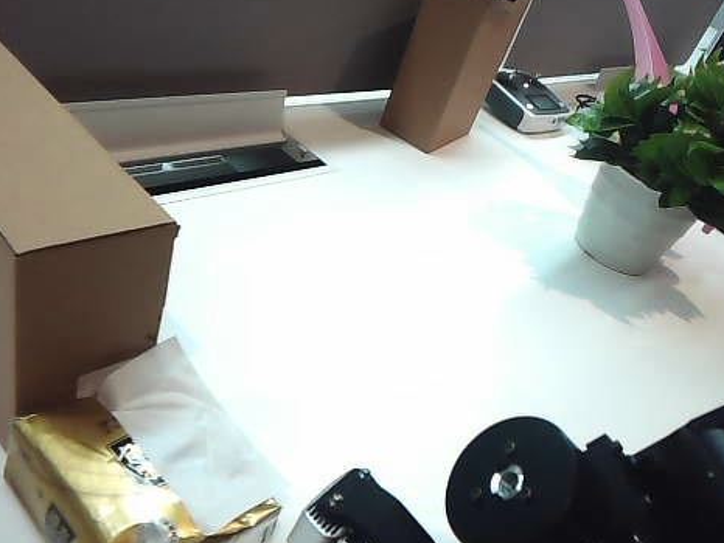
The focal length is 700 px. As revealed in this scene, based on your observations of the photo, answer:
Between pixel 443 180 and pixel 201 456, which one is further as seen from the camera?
pixel 443 180

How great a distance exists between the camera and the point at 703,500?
0.971ft

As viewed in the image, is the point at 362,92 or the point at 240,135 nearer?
the point at 240,135

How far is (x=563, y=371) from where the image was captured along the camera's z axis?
0.737m

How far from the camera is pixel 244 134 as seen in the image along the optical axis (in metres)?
0.931

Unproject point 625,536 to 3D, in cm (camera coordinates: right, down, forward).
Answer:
(10.7, 10.8, 27.9)

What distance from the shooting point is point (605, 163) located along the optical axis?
3.040ft

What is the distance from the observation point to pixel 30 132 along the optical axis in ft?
1.467

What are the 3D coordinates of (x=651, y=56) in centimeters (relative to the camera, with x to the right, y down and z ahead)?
(43.8, -32.5, 105.9)

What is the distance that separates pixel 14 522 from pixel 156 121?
1.669 ft

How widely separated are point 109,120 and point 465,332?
44.1cm

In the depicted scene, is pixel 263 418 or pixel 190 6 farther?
pixel 190 6

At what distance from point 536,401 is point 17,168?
487 millimetres

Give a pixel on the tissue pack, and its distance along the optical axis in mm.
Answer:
[137, 509], 391 mm

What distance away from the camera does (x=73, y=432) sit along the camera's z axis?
42.1cm

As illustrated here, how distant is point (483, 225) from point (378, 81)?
339mm

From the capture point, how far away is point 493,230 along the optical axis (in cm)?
95.2

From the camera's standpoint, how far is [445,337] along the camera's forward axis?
28.31 inches
